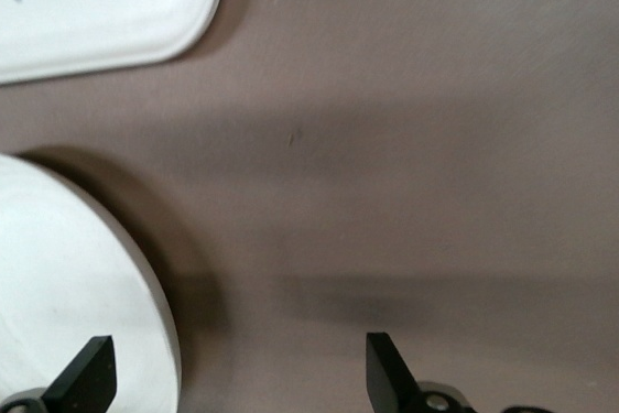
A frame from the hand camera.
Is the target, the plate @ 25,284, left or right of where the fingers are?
That's left.
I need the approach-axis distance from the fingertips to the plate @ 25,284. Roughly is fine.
10 centimeters along the approach axis.
